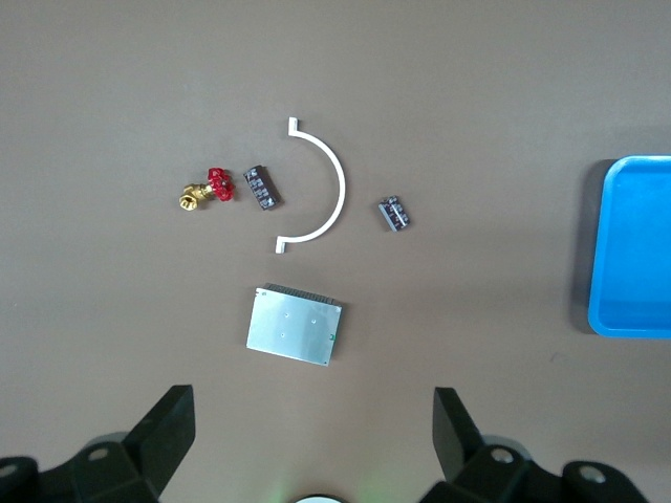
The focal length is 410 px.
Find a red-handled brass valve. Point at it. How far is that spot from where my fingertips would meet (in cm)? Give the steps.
Where the fingertips would meet: pixel (313, 409), depth ≈ 16.4 cm
Red-handled brass valve: pixel (220, 188), depth ≈ 57.6 cm
Forward = object depth - fingertip depth = 57.6 - 16.4 = 41.2 cm
Right of the fingertips ≈ -15.7 cm
Down from the fingertips ≈ -15.8 cm
Total distance = √(forward² + right² + down²) = √(41.2² + (-15.7)² + (-15.8)²) = 46.8 cm
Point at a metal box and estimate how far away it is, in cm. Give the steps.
Position in the image: (295, 322)
Opposite edges: (251, 313), (336, 333)
Apparent span = √((336 - 251)² + (333 - 313)²) = 87 px
Real span ≈ 13.2 cm
Distance from the camera = focal length · real span / apparent span = 410 · 13.2 / 87 = 62.2 cm
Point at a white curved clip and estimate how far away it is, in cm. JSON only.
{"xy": [283, 240], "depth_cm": 60.8}
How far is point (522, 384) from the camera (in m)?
0.651
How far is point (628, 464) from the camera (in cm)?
66.6
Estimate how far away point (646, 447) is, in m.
0.659
